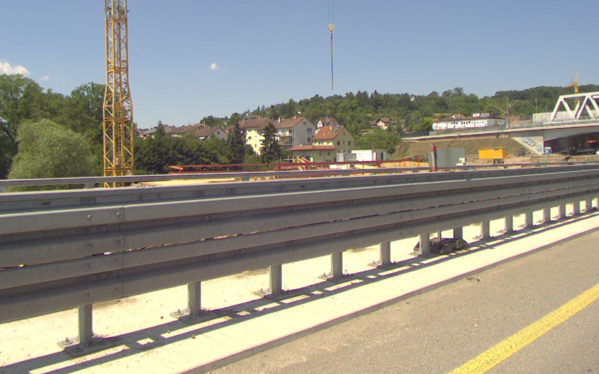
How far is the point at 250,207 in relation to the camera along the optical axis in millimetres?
4448

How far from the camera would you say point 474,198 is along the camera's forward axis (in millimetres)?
7772

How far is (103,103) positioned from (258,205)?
147ft

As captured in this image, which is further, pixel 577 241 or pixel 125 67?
pixel 125 67

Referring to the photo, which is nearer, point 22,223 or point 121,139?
point 121,139

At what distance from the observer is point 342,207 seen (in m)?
5.41

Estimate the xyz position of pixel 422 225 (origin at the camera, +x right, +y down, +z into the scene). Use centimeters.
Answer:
(150, 45, 664)

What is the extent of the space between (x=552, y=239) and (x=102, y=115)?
43.0 m

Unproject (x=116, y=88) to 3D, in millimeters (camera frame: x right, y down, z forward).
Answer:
(-17298, -8964, 45575)

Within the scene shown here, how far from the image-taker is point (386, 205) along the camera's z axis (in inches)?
237

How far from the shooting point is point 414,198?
6.49m

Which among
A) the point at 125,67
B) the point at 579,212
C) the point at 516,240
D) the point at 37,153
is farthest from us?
the point at 37,153

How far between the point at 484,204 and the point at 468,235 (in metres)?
1.12

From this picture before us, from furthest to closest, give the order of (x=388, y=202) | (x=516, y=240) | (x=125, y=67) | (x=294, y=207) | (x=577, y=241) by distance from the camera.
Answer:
(x=125, y=67)
(x=577, y=241)
(x=516, y=240)
(x=388, y=202)
(x=294, y=207)

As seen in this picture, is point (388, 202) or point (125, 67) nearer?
point (388, 202)

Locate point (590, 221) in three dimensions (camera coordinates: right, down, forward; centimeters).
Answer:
(570, 63, 1103)

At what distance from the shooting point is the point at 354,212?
5565 mm

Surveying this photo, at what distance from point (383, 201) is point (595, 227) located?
6386 millimetres

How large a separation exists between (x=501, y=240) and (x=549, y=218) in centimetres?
314

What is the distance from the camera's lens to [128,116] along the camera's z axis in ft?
148

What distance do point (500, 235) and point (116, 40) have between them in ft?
141

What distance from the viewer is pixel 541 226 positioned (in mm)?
10152

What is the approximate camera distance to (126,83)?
45.0m
